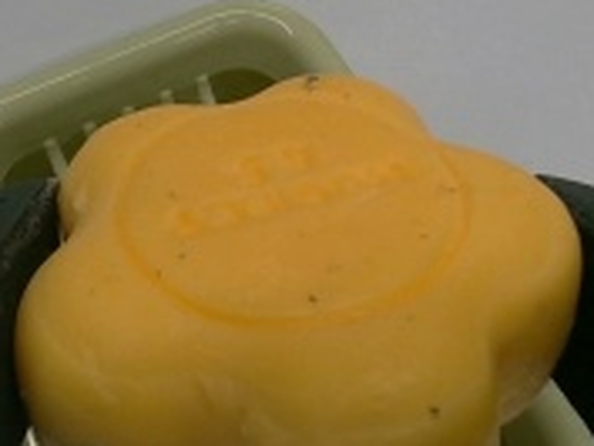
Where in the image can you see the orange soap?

[303, 300]

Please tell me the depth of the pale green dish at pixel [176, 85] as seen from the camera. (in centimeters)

15

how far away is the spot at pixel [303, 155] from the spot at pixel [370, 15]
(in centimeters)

12

